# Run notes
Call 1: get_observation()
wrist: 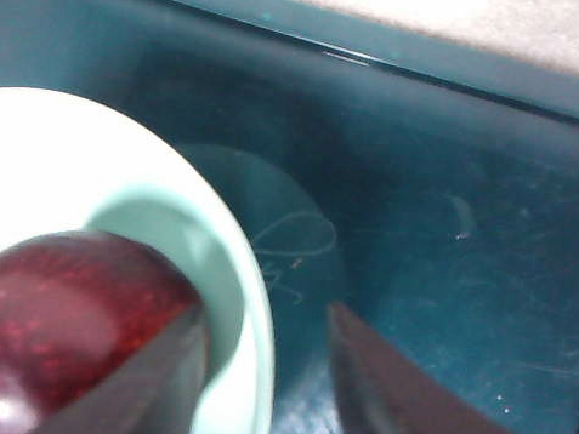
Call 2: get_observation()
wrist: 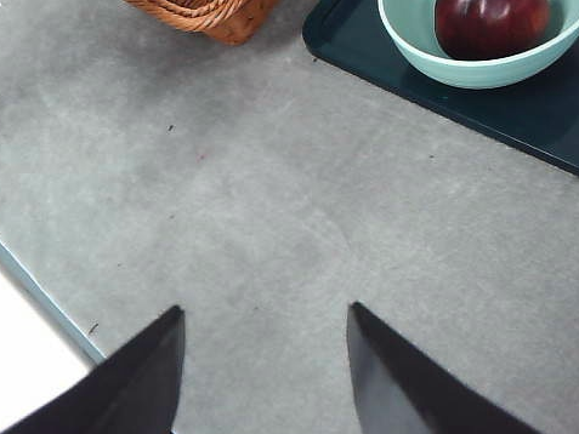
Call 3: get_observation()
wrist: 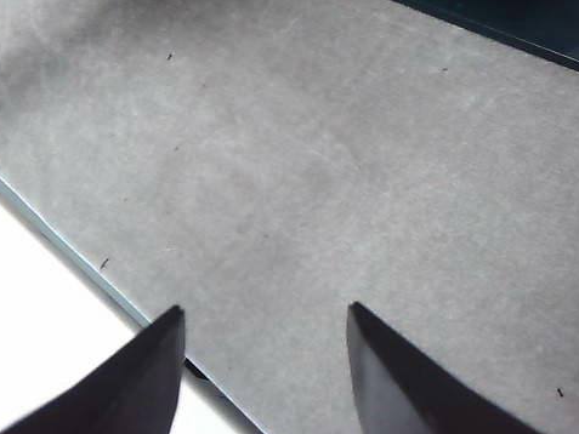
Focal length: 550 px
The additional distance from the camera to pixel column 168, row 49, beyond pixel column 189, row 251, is 5.6 centimetres.
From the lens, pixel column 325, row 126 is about 33.7 centimetres away.
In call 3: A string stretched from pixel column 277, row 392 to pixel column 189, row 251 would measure 10.2 centimetres.
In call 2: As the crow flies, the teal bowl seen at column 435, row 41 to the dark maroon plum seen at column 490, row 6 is 5.7 centimetres.
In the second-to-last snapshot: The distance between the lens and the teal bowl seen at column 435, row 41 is 35.9 centimetres.
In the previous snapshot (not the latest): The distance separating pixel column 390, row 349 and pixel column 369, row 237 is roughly 23.7 centimetres.
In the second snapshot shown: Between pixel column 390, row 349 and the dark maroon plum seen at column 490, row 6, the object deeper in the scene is the dark maroon plum seen at column 490, row 6.
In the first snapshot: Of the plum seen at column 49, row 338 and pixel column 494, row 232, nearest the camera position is the plum seen at column 49, row 338.
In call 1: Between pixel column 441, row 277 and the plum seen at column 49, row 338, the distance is 9.9 centimetres.
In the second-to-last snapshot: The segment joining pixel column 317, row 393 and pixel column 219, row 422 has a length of 6.0 centimetres.
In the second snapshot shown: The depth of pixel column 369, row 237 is 33.4 centimetres.
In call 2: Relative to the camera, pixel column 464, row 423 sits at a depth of 7.8 centimetres.
